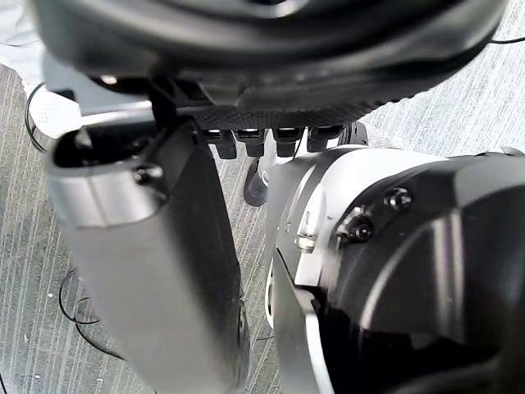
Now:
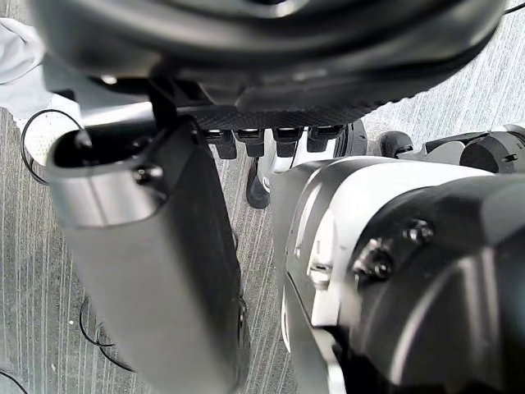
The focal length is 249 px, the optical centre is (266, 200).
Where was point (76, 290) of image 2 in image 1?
[60, 263]
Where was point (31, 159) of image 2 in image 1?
[34, 126]
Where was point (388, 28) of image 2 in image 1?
on the gripper
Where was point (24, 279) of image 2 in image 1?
[8, 245]
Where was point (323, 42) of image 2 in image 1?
on the gripper
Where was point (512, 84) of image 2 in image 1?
[514, 117]
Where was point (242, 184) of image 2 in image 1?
[240, 178]
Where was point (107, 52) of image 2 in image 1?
on the gripper
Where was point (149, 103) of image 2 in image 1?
on the gripper
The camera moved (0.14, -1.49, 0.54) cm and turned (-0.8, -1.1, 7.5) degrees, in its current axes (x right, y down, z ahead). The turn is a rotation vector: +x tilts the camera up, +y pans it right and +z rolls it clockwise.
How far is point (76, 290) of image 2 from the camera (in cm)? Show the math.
In image 1: (60, 263)
Lens distortion: small
Without the rotation = (60, 263) rotated by (0.8, 1.1, -7.5) degrees = (78, 284)
Disparity in y = 284 - 290 = -6 px, too small to triangulate
Estimated depth: about 69.3 cm
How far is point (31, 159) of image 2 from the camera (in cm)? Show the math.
In image 1: (34, 126)
Lens distortion: small
Without the rotation = (34, 126) rotated by (0.8, 1.1, -7.5) degrees = (34, 154)
Disparity in y = 154 - 159 = -5 px, too small to triangulate
Estimated depth: about 62.1 cm
